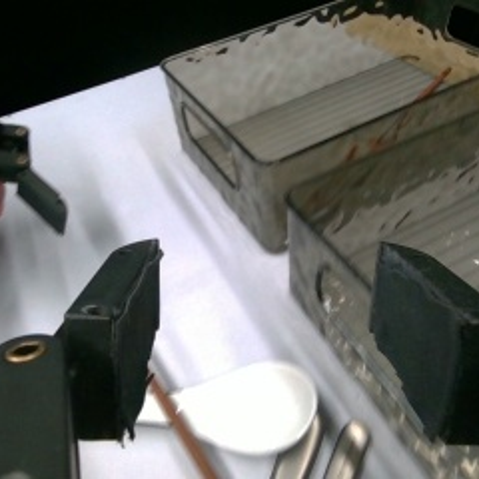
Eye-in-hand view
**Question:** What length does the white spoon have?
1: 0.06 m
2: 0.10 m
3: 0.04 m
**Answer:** 1

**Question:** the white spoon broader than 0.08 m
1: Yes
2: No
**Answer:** 2

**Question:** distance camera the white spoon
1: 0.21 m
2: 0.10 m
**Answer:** 1

